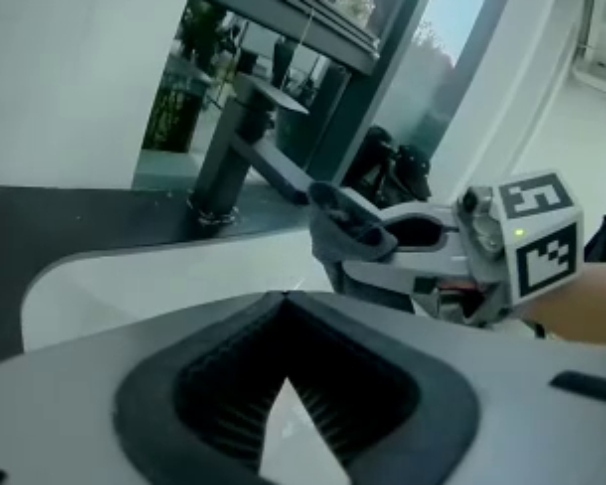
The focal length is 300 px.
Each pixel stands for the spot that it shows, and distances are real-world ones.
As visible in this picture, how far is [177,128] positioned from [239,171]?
2.992ft

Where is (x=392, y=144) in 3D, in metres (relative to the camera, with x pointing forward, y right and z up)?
(1.494, 0.481, 0.499)

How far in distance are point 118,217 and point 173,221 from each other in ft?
0.22

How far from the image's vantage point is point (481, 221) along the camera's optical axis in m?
0.24

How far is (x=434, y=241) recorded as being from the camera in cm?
27.4

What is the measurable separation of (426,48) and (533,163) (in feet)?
9.40

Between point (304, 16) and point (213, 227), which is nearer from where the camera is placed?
point (213, 227)

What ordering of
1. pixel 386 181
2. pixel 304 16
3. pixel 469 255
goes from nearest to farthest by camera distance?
pixel 469 255
pixel 304 16
pixel 386 181

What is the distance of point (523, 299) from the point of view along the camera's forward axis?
219 mm

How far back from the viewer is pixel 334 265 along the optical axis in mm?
262

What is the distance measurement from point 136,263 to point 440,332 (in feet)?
0.98

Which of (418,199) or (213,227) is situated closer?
(213,227)

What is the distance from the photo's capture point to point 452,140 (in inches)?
61.17

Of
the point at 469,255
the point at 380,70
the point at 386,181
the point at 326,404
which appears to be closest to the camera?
the point at 326,404

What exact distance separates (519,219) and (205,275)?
310 mm

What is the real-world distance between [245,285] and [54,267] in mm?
207

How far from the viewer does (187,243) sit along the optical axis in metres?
0.35

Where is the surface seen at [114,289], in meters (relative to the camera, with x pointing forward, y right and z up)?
(0.265, -0.177, -0.053)

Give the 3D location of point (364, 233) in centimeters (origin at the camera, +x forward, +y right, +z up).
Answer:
(23.9, 4.8, 0.6)

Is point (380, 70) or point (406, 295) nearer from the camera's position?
point (406, 295)

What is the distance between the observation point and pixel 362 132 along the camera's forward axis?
103.5 centimetres

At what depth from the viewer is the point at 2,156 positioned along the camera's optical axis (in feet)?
0.76

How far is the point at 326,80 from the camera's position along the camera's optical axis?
39.70 inches
